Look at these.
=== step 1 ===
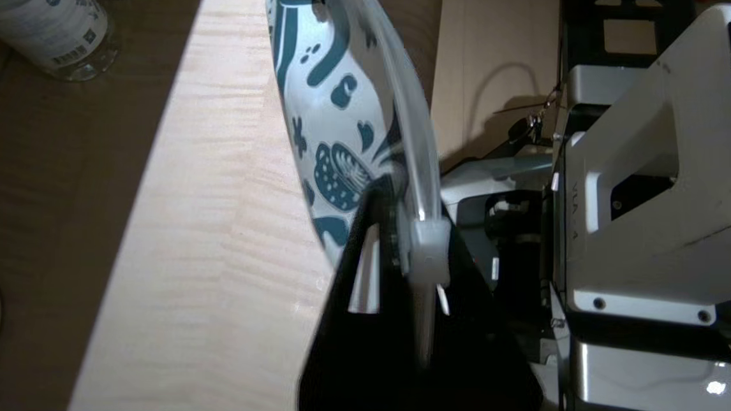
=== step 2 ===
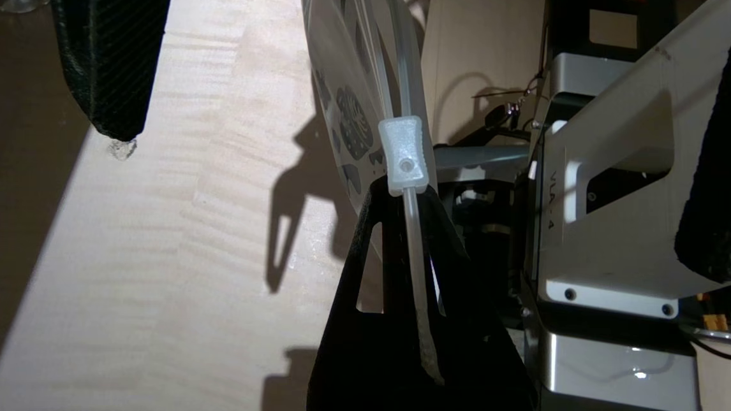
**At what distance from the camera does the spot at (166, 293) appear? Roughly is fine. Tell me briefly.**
Looks like 10 in.

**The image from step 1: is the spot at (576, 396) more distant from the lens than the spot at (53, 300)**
Yes

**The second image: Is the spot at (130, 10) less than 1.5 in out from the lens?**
No

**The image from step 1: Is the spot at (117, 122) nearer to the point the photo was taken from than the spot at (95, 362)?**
No

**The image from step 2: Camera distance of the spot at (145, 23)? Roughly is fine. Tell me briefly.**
3 in from the camera.

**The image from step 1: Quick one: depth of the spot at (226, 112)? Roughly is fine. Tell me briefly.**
13 in or so.

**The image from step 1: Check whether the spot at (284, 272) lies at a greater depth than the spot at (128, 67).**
No

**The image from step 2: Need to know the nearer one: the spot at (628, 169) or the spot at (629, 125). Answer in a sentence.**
The spot at (629, 125) is nearer the lens.

